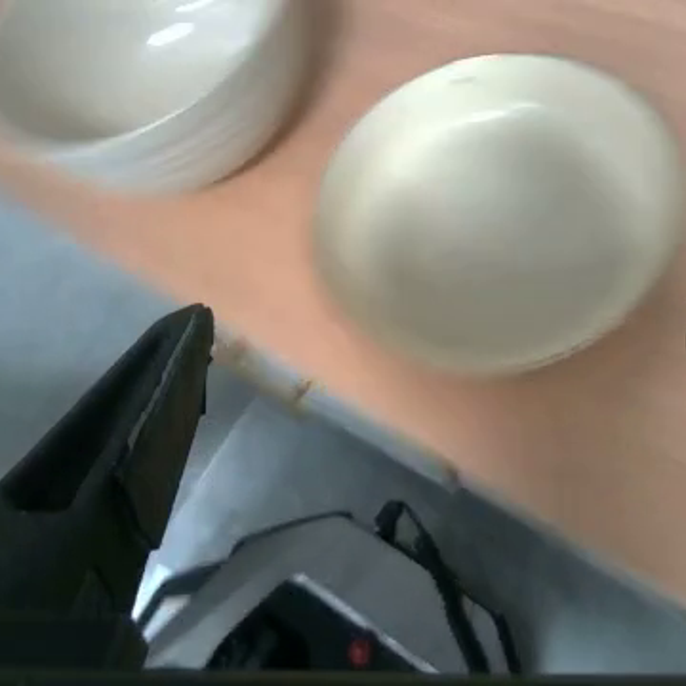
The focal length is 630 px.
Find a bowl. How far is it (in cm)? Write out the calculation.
Position in the image: (498, 212)
Edges: (315, 215), (683, 215)
Apparent size = 683 − 315 = 368 px
True size ≈ 15.8 cm
Depth = focal length × true size / apparent size = 630 × 15.8 / 368 = 27.0 cm
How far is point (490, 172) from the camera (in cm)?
29.0
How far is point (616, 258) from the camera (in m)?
0.262
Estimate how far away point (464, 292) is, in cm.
26.8
